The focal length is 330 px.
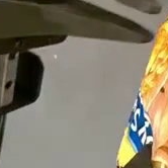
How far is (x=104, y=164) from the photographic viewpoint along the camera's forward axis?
24.3 cm

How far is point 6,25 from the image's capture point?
6.73 inches

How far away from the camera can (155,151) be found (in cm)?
8.4

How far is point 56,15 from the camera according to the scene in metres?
0.164

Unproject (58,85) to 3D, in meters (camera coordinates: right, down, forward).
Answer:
(-0.026, 0.002, 0.385)

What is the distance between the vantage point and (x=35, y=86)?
9.29 inches

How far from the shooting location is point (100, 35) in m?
0.160

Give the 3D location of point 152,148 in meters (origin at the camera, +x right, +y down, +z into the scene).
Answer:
(0.020, 0.019, 0.096)

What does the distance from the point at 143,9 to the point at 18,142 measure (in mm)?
290

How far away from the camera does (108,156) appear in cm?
24.4

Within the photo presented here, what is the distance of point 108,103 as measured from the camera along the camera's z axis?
10.91 inches

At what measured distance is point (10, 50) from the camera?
182mm

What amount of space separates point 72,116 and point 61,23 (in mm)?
167

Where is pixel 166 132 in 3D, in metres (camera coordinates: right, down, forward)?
(0.021, 0.012, 0.082)

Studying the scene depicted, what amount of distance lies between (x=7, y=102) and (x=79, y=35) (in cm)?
7.5
